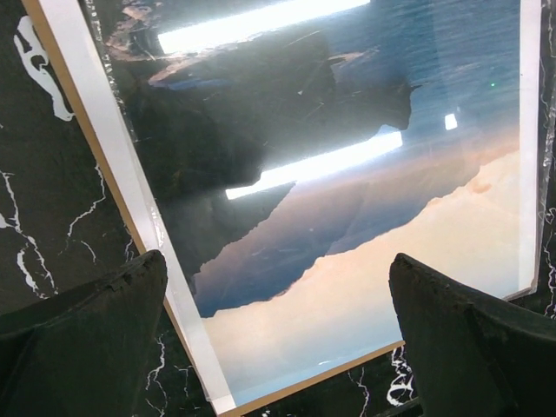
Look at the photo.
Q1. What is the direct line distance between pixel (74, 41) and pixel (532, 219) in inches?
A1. 13.9 inches.

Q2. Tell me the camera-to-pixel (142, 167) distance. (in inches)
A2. 8.7 inches.

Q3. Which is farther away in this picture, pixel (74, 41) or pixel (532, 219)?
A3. Pixel (532, 219).

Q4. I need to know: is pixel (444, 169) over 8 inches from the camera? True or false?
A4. True.

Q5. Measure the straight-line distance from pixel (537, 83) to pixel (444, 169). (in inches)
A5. 3.7 inches.

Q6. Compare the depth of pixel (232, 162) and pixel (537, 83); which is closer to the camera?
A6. Pixel (232, 162).

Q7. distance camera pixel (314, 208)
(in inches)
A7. 10.1 inches.

